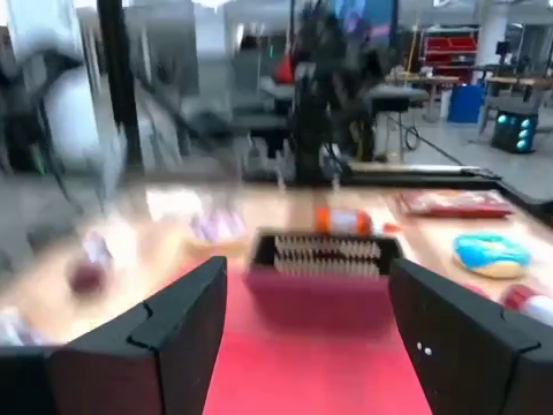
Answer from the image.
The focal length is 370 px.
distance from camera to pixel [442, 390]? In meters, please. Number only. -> 0.079
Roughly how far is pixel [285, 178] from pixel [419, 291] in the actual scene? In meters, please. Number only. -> 0.661
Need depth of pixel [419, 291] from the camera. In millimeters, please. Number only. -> 87
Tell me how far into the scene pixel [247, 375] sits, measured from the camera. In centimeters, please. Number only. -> 30.5
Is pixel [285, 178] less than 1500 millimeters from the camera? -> yes
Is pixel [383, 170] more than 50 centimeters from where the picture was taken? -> yes
